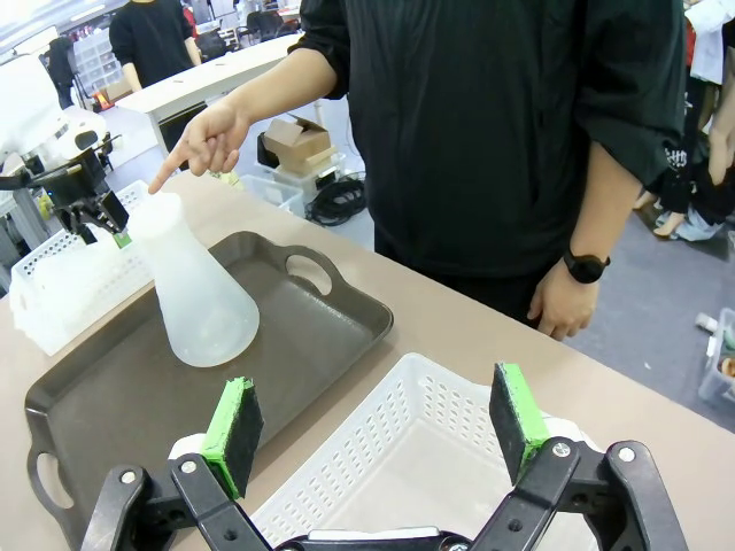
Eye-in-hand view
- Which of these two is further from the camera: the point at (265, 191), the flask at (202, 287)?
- the point at (265, 191)
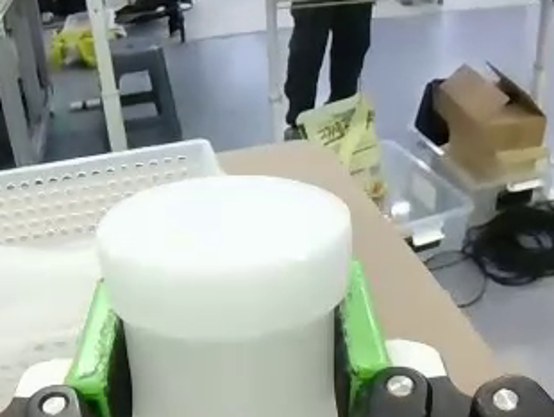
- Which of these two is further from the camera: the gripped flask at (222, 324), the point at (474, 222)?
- the point at (474, 222)
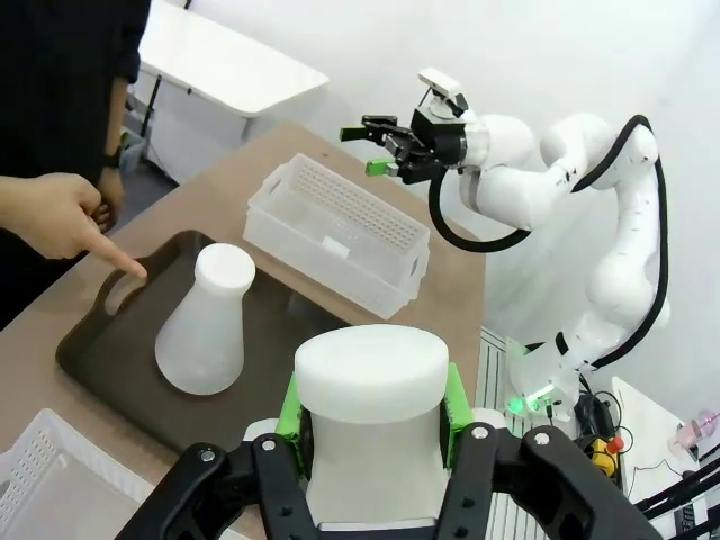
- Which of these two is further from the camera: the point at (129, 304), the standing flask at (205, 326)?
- the point at (129, 304)
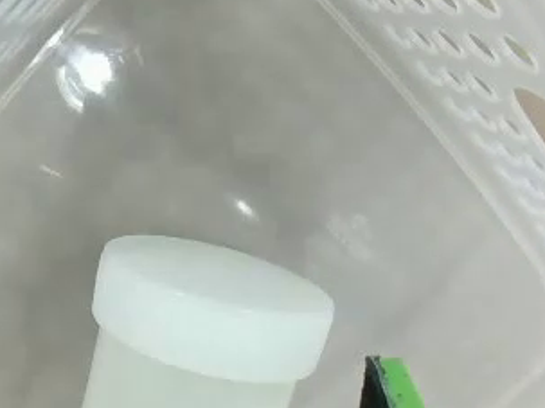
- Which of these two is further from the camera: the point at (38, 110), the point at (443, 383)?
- the point at (443, 383)
